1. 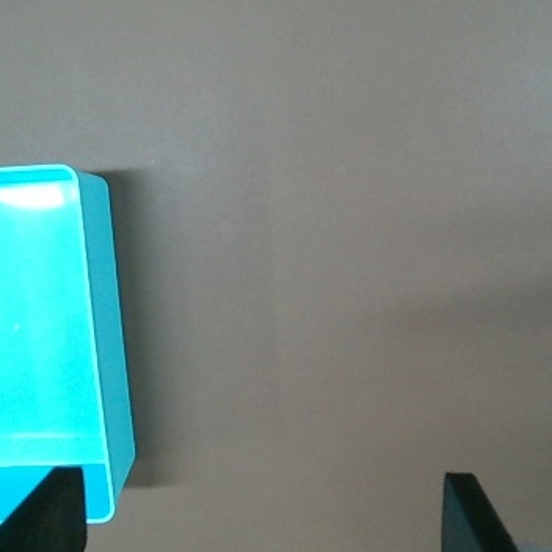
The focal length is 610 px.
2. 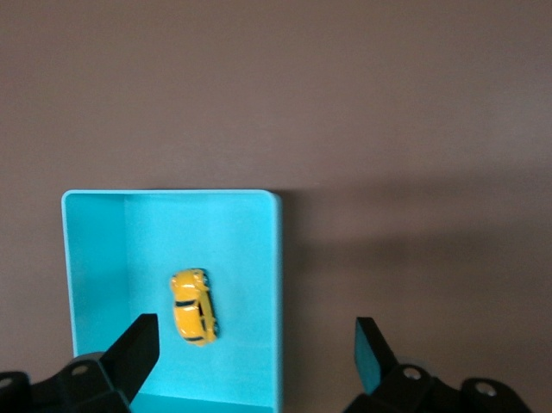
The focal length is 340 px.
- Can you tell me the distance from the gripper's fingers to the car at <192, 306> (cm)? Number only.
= 29.4
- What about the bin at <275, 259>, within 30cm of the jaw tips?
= yes
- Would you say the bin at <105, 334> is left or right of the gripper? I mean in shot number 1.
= left
